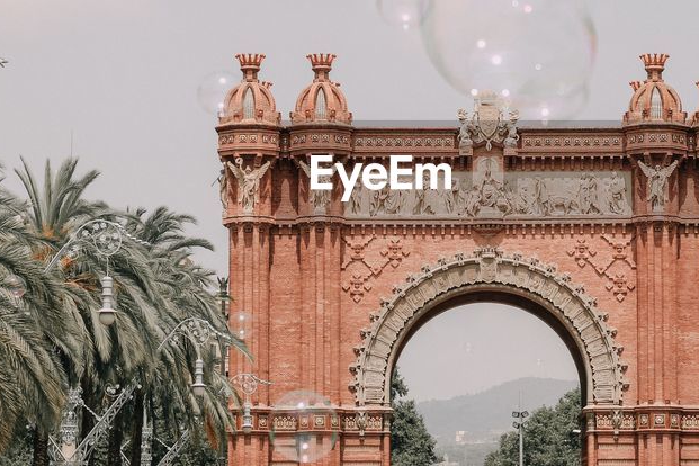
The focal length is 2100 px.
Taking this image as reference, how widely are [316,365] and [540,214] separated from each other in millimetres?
7388

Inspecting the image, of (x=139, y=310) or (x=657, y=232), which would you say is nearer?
(x=139, y=310)

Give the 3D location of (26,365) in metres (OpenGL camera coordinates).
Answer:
(-5.68, -2.33, -37.55)

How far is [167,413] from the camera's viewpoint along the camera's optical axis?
183 feet

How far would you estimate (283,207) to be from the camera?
58.2 metres

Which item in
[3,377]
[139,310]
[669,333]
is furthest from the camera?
[669,333]

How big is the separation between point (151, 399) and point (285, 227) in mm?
6941

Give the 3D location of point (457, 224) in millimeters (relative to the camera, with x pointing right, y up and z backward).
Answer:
(2970, 230, -57698)

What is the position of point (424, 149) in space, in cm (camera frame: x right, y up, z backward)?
(208, 231, -5782)

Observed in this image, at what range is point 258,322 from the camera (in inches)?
2264

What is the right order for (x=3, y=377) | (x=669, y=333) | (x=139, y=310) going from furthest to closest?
(x=669, y=333), (x=139, y=310), (x=3, y=377)

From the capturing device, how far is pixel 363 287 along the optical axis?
190 ft

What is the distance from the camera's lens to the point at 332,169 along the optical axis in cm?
5751

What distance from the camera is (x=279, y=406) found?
56.3m

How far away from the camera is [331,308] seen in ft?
189

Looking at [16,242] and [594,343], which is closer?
[16,242]

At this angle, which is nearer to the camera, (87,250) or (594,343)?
(87,250)

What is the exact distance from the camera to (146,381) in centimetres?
4876

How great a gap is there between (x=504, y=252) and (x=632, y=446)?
6298mm

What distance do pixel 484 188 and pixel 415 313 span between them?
3.92m

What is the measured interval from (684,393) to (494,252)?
644cm

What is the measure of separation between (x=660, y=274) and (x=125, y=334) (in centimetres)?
1739

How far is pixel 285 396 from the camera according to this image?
54.9 meters
